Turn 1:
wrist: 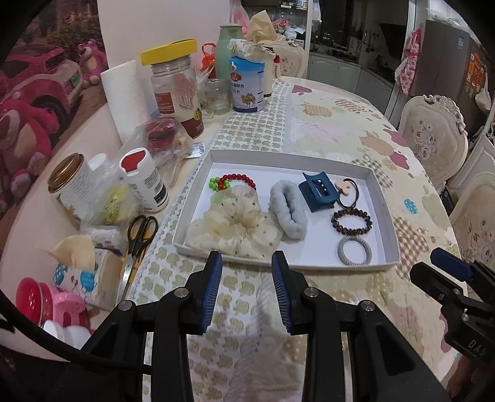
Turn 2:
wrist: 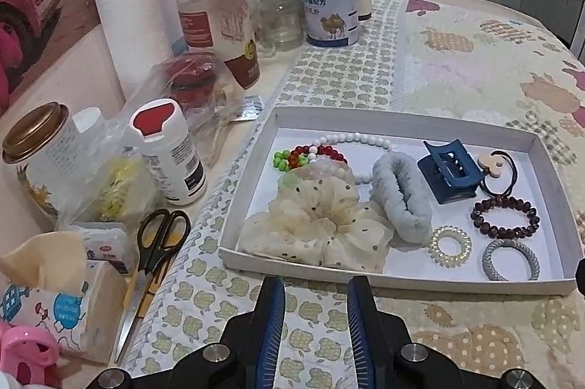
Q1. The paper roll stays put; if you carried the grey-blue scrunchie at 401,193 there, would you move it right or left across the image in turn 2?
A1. left

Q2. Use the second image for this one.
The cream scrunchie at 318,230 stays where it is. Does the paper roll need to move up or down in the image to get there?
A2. down

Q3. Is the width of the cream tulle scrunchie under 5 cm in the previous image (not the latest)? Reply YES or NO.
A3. NO

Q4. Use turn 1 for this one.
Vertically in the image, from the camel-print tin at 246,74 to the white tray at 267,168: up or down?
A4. down

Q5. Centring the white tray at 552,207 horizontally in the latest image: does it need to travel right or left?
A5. left

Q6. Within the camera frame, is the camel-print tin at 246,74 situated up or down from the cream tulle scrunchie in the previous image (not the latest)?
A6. up

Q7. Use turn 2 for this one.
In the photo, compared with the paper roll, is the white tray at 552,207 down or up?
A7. down

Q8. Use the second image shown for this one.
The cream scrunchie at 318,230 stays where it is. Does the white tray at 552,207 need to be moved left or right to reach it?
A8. left

